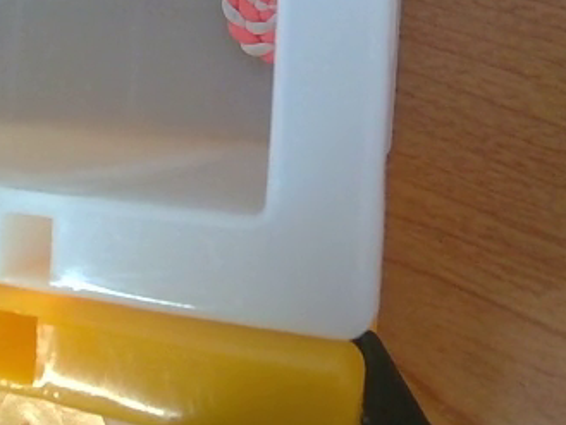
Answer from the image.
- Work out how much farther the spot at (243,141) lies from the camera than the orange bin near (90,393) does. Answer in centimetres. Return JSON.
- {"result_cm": 7.1}
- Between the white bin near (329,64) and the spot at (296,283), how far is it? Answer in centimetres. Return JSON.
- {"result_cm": 2.0}
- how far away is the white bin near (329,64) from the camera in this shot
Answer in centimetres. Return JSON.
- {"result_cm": 6.0}
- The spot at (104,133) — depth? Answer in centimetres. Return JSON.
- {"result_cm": 15.1}
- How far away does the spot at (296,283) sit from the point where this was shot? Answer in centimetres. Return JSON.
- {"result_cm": 6.4}
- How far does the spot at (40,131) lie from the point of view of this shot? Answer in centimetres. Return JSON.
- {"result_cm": 15.5}
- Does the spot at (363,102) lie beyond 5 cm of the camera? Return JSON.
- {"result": true}
